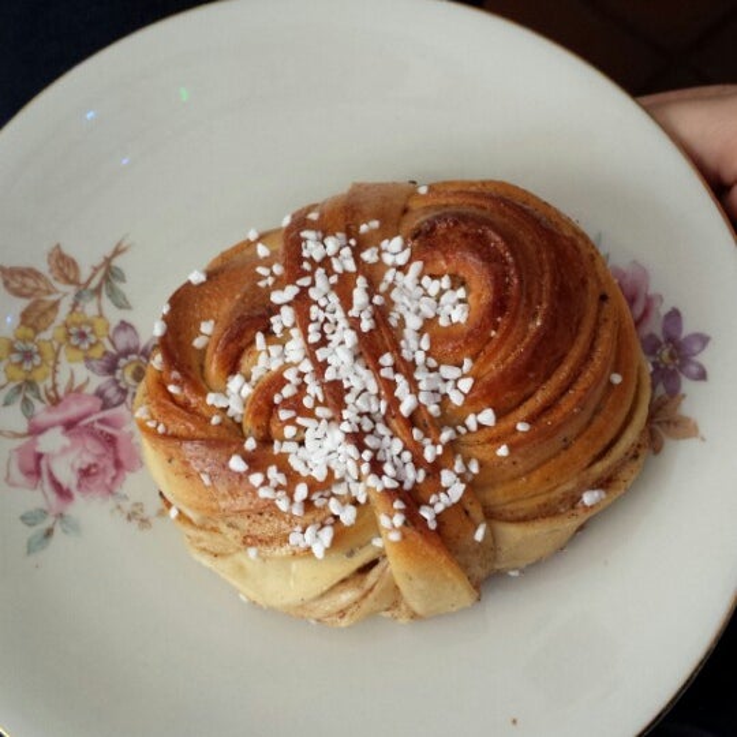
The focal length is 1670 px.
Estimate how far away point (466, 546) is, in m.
0.36
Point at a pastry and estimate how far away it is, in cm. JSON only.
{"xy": [393, 399], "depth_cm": 35.9}
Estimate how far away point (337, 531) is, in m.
0.36
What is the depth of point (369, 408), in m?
0.36
